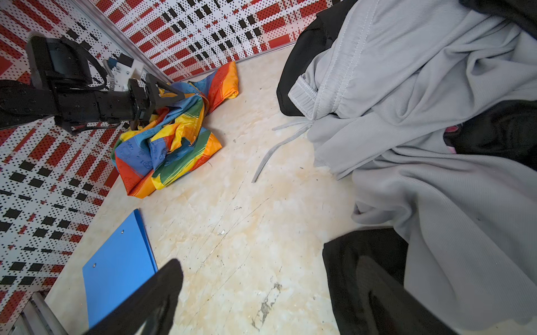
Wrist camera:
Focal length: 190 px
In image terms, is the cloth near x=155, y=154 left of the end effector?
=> Yes.
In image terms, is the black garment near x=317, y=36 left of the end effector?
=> No.
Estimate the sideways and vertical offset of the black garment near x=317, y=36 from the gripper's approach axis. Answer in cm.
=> Right: 8.9 cm; up: 12.8 cm.
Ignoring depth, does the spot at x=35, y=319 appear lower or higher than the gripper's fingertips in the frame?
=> Lower.
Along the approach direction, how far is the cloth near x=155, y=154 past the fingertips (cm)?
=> Roughly 33.0 cm.
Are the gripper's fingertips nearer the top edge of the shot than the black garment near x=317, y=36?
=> No.
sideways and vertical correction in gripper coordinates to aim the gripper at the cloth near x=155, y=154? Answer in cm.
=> Left: 25.9 cm; down: 8.6 cm.
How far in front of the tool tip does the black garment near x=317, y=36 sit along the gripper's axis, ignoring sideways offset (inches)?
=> Roughly 13.7 in.
